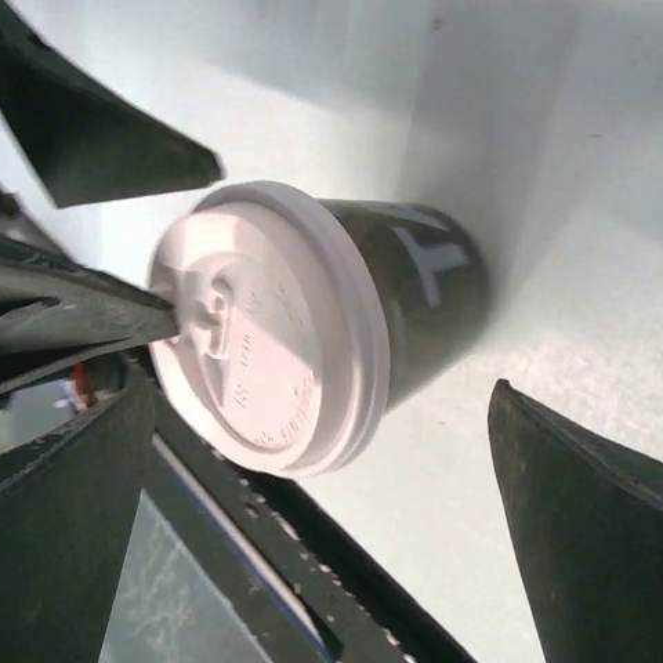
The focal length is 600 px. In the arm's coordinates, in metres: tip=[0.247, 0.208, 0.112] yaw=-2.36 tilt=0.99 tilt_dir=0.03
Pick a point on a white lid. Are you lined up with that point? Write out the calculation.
White lid: at (274, 362)
Spot straight below the gripper: (340, 391)
Offset right in the picture ≈ -0.021 m
Offset up in the picture ≈ 0.004 m
Picture right, in the arm's axes = (cos(yaw), sin(yaw)) = (cos(-2.36), sin(-2.36)) = (-0.710, -0.704)
Picture up, in the arm's axes = (-sin(yaw), cos(yaw)) = (0.704, -0.710)
Move = offset right × picture right + offset up × picture up = -0.021 × (-0.710, -0.704) + 0.004 × (0.704, -0.710) = (0.018, 0.012) m
Target = tip + move = (0.247, 0.208) + (0.018, 0.012) = (0.265, 0.220) m
Distance to move = √(0.018² + 0.012²) = 0.022 m
Lined up (within 0.02 m)? 0.022 ≥ 0.02, so no
